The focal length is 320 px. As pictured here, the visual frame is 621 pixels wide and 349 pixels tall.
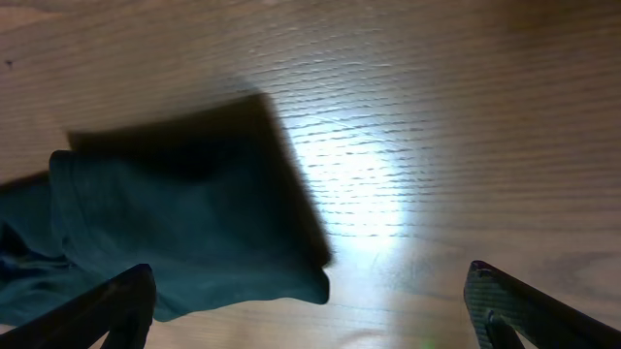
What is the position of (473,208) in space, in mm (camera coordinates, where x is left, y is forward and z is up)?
(-97, 185, -21)

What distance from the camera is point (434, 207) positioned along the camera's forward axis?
7.48 inches

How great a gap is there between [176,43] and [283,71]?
0.062m

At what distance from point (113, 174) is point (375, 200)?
5.86 inches

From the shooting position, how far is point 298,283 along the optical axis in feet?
0.621

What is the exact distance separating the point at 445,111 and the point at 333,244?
0.383 feet

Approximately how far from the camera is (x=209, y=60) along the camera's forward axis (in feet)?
0.563

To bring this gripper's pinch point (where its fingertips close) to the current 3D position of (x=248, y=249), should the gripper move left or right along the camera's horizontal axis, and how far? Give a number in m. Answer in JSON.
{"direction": "left", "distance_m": 0.031}

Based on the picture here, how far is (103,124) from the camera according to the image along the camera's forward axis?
211 millimetres

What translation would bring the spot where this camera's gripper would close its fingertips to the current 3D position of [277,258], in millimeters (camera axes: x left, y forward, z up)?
(16, 78, -12)

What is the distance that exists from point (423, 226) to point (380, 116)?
0.259 ft

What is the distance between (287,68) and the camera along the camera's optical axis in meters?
0.165

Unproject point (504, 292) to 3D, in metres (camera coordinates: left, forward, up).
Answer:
(-0.048, 0.077, -0.029)

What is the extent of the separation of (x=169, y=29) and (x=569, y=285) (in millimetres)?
284

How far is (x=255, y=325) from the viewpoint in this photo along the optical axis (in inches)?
11.83

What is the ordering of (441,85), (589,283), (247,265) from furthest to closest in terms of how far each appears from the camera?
(589,283) → (247,265) → (441,85)

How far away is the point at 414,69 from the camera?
15.2 cm

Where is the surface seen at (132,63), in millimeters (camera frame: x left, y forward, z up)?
(102, 182, 64)

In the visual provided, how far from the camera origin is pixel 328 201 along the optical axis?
0.204m

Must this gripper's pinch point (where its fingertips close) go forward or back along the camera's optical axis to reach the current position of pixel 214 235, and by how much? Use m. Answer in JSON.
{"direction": "forward", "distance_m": 0.067}

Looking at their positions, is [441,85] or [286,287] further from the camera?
[286,287]

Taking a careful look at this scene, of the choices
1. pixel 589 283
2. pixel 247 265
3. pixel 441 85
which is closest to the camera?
pixel 441 85

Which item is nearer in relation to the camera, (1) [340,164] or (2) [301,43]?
(2) [301,43]

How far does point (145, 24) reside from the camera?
169 millimetres

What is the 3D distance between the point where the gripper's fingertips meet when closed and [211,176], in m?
0.086

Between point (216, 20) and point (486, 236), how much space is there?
198 mm

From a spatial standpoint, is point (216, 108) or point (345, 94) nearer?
point (345, 94)
